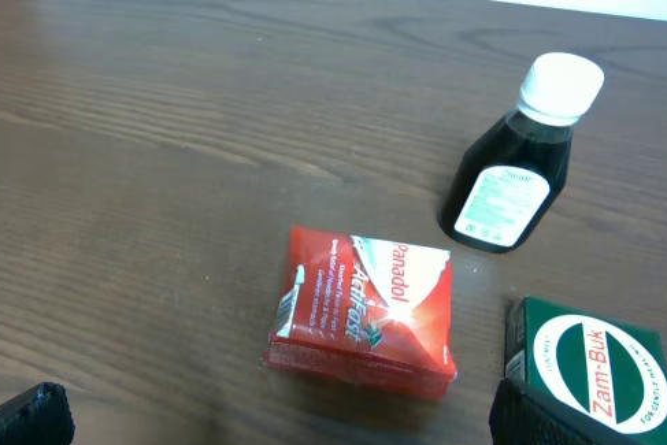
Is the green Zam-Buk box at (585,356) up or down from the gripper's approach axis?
down
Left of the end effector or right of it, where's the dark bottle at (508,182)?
right
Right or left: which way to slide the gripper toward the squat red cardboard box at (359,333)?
right
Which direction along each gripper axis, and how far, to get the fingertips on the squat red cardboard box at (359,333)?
right 4.0 centimetres / down 5.1 centimetres / forward 9.2 centimetres
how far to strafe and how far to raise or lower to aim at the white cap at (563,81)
right 13.1 centimetres / up 5.2 centimetres
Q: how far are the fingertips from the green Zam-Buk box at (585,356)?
about 18.0 centimetres
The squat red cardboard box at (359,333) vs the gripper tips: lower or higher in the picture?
higher
